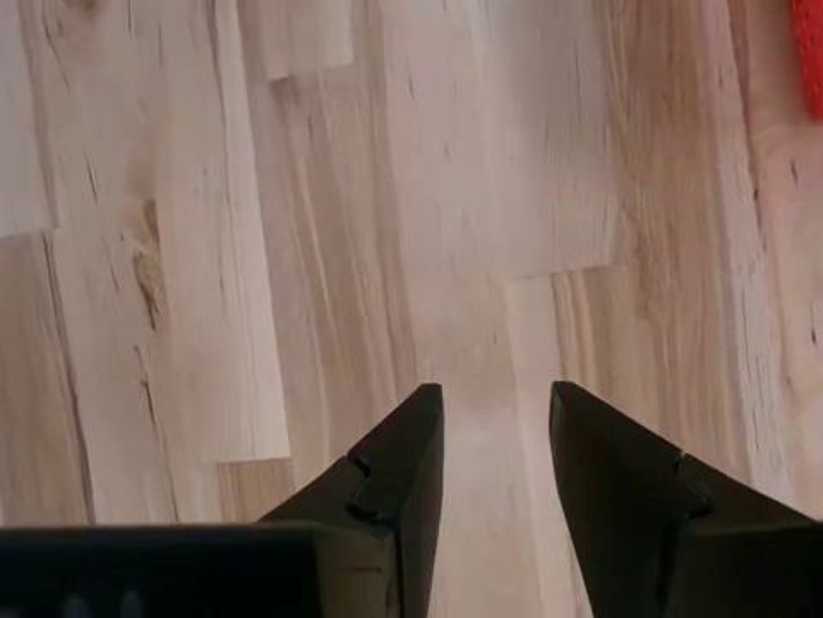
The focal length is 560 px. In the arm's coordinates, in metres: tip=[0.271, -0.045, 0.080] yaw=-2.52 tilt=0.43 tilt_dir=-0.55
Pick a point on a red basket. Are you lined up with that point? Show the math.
Red basket: pixel (822, 31)
Where the gripper would land: (525, 374)
Error right in the picture ≈ 0.090 m
Error up in the picture ≈ 0.104 m
Picture right, in the arm's axes = (cos(yaw), sin(yaw)) = (cos(-2.52), sin(-2.52)) = (-0.813, -0.582)
Picture up, in the arm's axes = (-sin(yaw), cos(yaw)) = (0.582, -0.813)
Move = error right × picture right + error up × picture up = 0.090 × (-0.813, -0.582) + 0.104 × (0.582, -0.813) = (-0.013, -0.137) m
Goal = tip + move = (0.271, -0.045) + (-0.013, -0.137) = (0.258, -0.182) m
Length of the move = √((-0.013)² + (-0.137)²) = 0.138 m
Lined up (within 0.02 m)? 0.138 ≥ 0.02, so no
